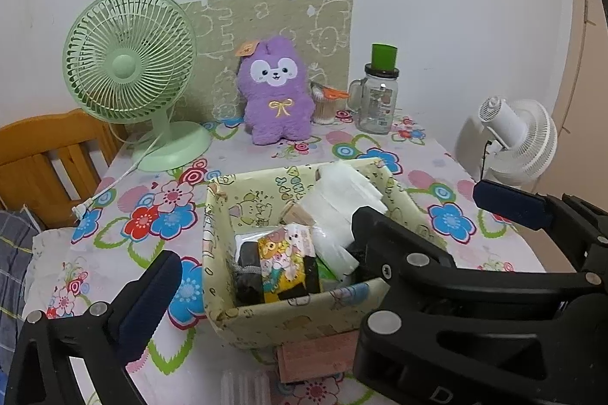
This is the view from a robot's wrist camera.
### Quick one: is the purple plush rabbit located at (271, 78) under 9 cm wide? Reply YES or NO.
NO

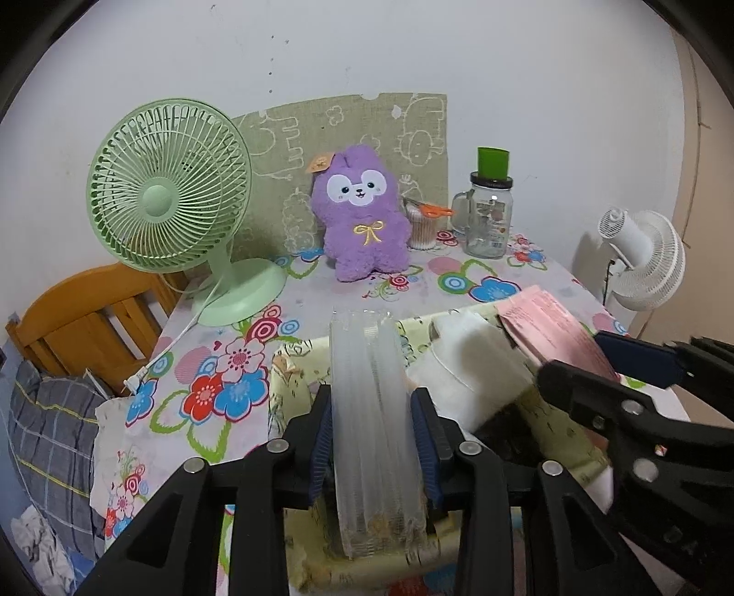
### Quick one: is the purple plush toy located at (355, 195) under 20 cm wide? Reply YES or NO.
YES

